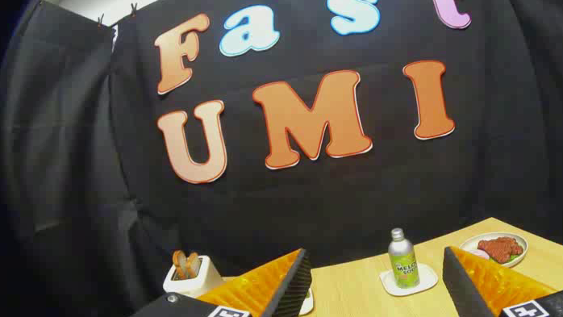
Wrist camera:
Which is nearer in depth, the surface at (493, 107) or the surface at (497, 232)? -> surface at (497, 232)
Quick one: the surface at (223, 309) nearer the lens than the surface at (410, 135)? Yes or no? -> yes
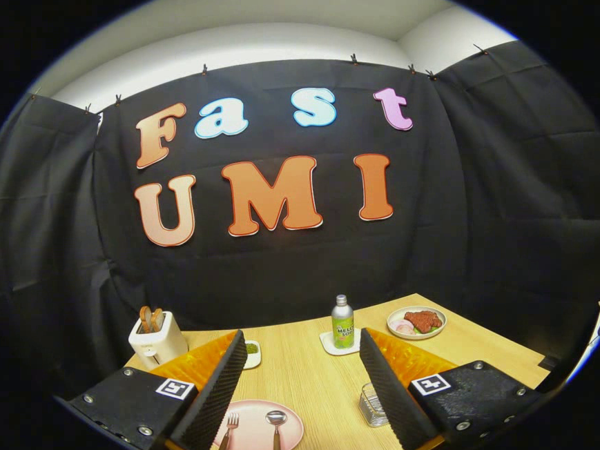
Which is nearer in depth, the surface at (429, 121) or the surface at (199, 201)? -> surface at (199, 201)
